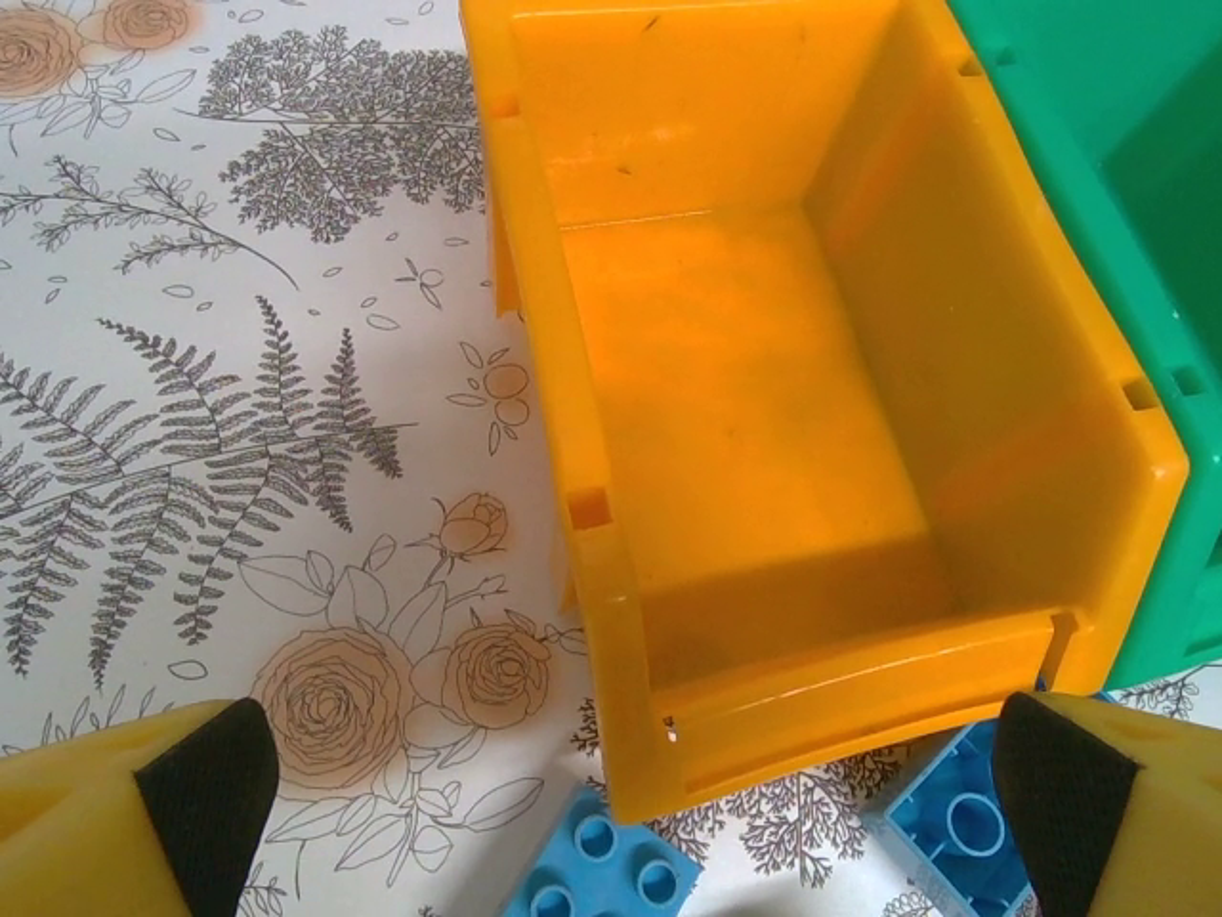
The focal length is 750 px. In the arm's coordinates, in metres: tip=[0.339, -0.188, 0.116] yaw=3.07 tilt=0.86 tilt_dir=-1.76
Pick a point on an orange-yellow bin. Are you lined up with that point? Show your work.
Orange-yellow bin: pixel (871, 467)
Going straight down, the gripper lands at: (595, 747)
Offset right in the picture ≈ 0.086 m
Offset up in the picture ≈ 0.079 m
Picture right, in the arm's axes = (cos(yaw), sin(yaw)) = (cos(3.07), sin(3.07)) = (-0.997, 0.072)
Picture up, in the arm's axes = (-sin(yaw), cos(yaw)) = (-0.072, -0.997)
Move = offset right · picture right + offset up · picture up = 0.086 · (-0.997, 0.072) + 0.079 · (-0.072, -0.997) = (-0.091, -0.073) m
Goal = tip + move = (0.339, -0.188) + (-0.091, -0.073) = (0.248, -0.261) m
Length of the move = √((-0.091)² + (-0.073)²) = 0.117 m
Lined up (within 0.02 m)? 0.117 ≥ 0.02, so no
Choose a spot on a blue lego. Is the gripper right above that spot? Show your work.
Blue lego: pixel (600, 868)
Going straight down, the gripper lands at: (595, 747)
Offset right in the picture ≈ 0.005 m
Offset up in the picture ≈ -0.024 m
Picture right, in the arm's axes = (cos(yaw), sin(yaw)) = (cos(3.07), sin(3.07)) = (-0.997, 0.072)
Picture up, in the arm's axes = (-sin(yaw), cos(yaw)) = (-0.072, -0.997)
Move = offset right · picture right + offset up · picture up = 0.005 · (-0.997, 0.072) + (-0.024) · (-0.072, -0.997) = (-0.003, 0.024) m
Goal = tip + move = (0.339, -0.188) + (-0.003, 0.024) = (0.336, -0.164) m
Length of the move = √((-0.003)² + 0.024²) = 0.024 m
Lined up (within 0.02 m)? 0.024 ≥ 0.02, so no
